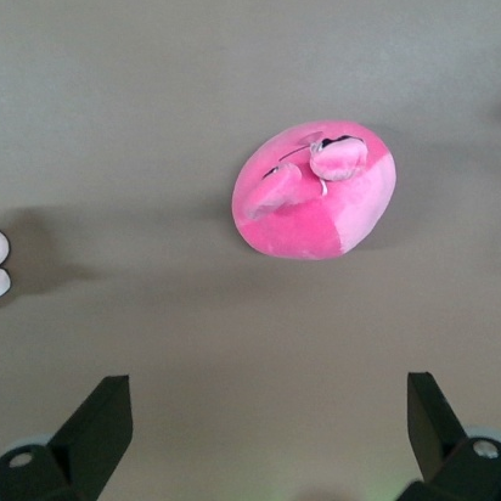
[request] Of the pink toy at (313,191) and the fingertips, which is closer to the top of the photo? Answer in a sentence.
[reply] The pink toy at (313,191) is nearer the top of the photo than the fingertips.
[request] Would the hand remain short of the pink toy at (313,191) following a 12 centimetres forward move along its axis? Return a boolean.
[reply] true
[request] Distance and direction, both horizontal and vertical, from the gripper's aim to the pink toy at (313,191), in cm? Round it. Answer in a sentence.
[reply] Translate 3 centimetres to the right and 5 centimetres up.
